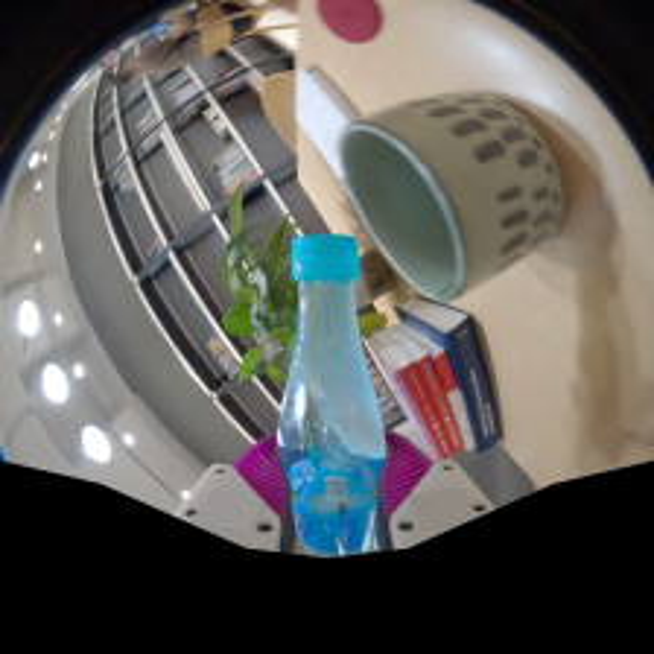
the spot at pixel (159, 226) camera distance	4.7ft.
depth to the spot at pixel (135, 436)	5.8ft.
camera range to the spot at pixel (235, 398)	6.9ft.
Euclidean distance the spot at pixel (135, 436) to the spot at pixel (127, 357)	2.6ft.
the spot at pixel (430, 138) depth (from camera)	0.2ft.
